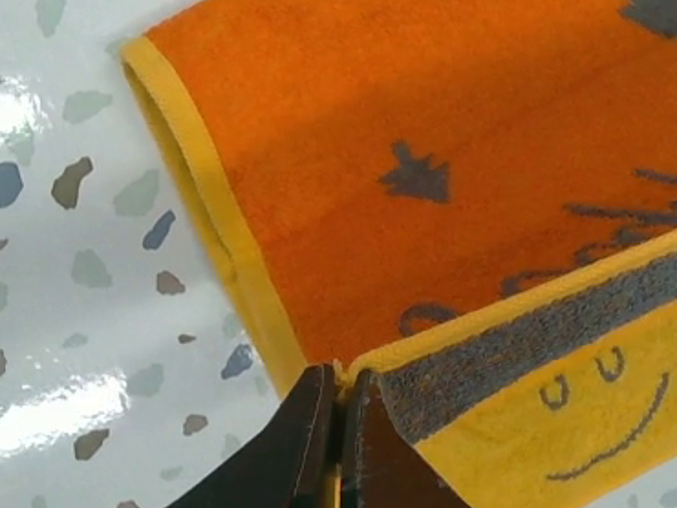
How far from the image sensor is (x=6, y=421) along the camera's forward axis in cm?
26.2

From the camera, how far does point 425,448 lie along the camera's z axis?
0.963 ft

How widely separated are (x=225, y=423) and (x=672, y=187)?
183mm

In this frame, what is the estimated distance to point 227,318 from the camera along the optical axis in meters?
0.274

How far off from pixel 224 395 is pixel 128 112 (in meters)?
0.111

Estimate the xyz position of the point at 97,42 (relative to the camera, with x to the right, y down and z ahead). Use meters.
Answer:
(-0.083, -0.073, 0.250)

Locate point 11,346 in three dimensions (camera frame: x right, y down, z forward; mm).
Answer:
(-116, 33, 259)

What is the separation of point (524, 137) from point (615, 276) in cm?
11.5

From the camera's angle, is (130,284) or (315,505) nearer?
(315,505)

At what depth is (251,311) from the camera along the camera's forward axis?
0.247 m

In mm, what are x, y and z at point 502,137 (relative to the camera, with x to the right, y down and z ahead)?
(60, -42, 258)

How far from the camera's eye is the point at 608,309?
0.154 metres

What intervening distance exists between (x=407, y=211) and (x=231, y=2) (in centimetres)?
9.5

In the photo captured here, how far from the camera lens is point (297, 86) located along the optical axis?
0.840ft

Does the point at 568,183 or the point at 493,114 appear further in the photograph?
the point at 493,114

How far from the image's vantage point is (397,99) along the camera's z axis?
0.858 feet

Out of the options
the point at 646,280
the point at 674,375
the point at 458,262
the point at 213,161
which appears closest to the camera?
the point at 646,280

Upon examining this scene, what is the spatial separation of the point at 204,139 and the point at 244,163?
1.6cm

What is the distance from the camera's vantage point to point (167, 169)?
0.261 metres

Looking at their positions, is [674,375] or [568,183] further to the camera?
[674,375]

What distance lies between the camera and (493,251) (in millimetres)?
226

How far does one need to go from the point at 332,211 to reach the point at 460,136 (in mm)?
55

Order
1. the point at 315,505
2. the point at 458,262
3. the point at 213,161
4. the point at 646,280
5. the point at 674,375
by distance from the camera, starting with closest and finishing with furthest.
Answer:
the point at 315,505 → the point at 646,280 → the point at 458,262 → the point at 213,161 → the point at 674,375
